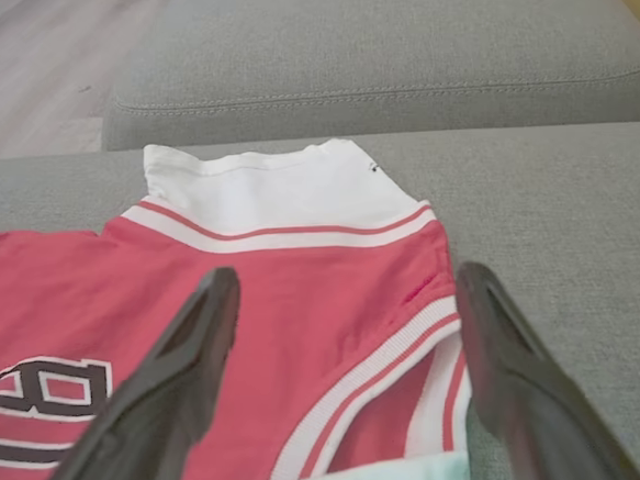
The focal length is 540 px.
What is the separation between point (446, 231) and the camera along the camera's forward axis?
0.255 m

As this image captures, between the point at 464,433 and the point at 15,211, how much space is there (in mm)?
274

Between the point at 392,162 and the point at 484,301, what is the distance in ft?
0.750

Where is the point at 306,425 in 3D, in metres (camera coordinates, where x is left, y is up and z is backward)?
(0.004, -0.061, -0.177)

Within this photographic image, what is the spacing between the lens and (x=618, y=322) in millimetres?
205

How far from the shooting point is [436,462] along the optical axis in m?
0.159

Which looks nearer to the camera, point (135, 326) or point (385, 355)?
point (385, 355)

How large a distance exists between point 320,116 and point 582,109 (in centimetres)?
22.6

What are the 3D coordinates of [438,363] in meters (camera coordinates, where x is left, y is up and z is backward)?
(-0.042, -0.044, -0.190)

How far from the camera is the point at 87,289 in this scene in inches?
9.08

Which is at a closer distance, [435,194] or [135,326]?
[135,326]

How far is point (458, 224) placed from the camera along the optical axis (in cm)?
25.9

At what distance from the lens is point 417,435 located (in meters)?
0.173

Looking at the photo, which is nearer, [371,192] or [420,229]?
[420,229]

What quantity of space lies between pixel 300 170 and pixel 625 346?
0.582ft

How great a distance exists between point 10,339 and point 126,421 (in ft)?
0.579

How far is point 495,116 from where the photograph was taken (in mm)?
460

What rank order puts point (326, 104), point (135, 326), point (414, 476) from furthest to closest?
point (326, 104) > point (135, 326) > point (414, 476)

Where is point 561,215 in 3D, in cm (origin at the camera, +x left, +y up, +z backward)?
(-11.7, 1.2, -25.8)

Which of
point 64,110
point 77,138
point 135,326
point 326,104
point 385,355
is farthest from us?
point 64,110

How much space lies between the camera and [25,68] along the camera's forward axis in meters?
1.482

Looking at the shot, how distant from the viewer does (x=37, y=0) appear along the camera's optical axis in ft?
6.408

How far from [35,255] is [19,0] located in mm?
2167
